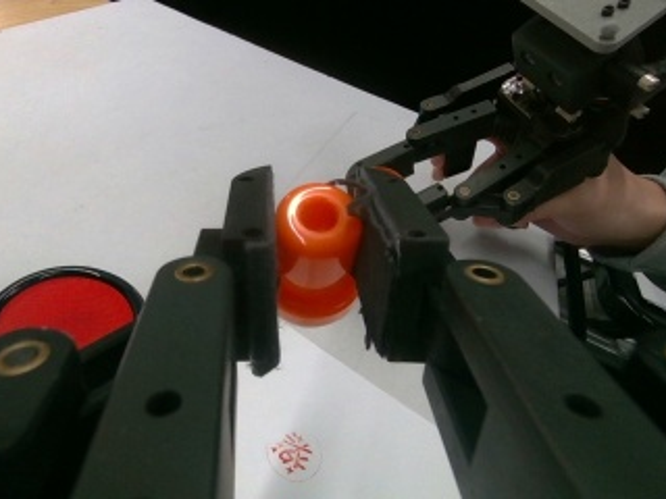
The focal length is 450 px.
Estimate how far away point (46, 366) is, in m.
0.054
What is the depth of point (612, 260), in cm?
29.4
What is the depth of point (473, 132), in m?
0.248
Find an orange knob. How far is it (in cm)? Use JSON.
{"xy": [317, 229], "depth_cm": 9.8}
